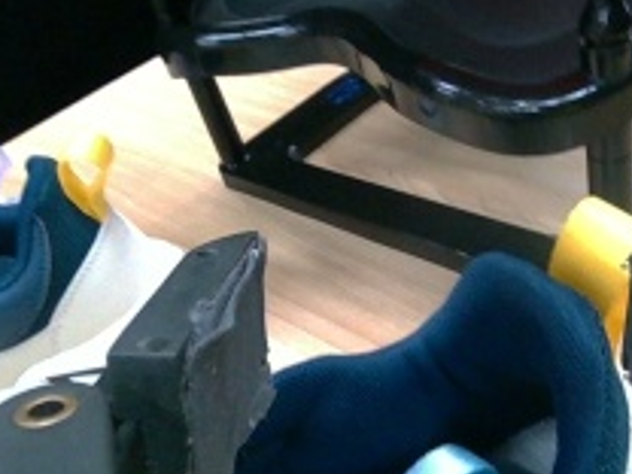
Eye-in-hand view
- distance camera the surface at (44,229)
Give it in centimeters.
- The depth is 25.7 centimeters.
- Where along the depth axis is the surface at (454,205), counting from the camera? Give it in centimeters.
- 34.0 centimeters from the camera.
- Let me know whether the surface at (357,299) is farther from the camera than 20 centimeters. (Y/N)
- Y.
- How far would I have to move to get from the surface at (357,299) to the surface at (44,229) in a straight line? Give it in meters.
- The distance is about 0.134 meters.
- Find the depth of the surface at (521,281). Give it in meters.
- Maybe 0.142 meters.
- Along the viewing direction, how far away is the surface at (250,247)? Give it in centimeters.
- Looks like 10.0 centimeters.
